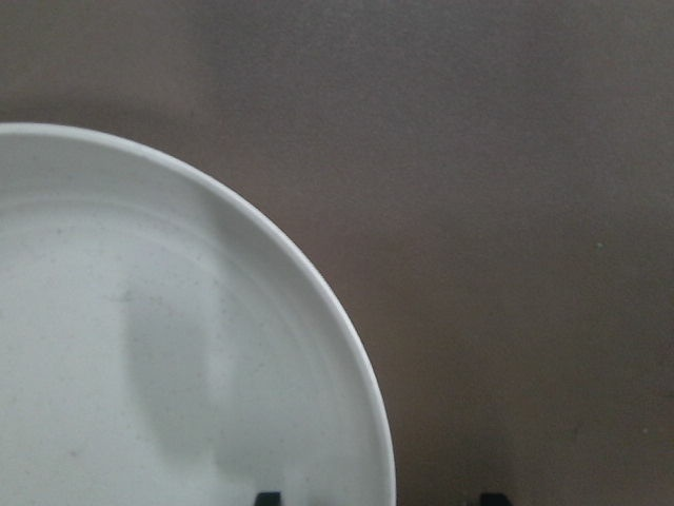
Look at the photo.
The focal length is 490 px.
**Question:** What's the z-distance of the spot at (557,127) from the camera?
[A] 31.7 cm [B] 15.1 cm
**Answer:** [B]

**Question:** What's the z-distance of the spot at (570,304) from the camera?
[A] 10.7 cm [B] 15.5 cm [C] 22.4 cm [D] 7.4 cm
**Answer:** [B]

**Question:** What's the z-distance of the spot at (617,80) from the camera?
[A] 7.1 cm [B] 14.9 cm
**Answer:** [B]

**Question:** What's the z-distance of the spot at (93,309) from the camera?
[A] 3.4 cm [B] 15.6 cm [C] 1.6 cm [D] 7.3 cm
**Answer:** [B]

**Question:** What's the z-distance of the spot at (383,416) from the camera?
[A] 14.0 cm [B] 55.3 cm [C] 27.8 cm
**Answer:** [A]

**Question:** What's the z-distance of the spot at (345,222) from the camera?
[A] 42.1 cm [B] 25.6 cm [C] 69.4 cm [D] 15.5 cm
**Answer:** [D]

